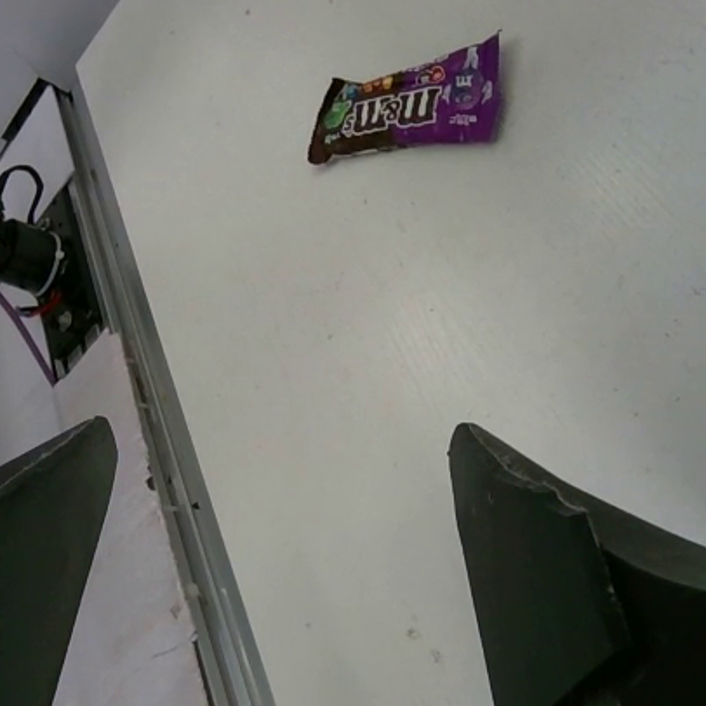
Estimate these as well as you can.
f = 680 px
Query: How far must the arm move sideways so the gripper is aligned with the metal rail at pixel <167, 491>?
Result: Roughly 9.7 centimeters left for the metal rail at pixel <167, 491>.
Query: Depth of the metal rail at pixel <167, 491> from the viewer?
Result: 49.1 centimeters, roughly.
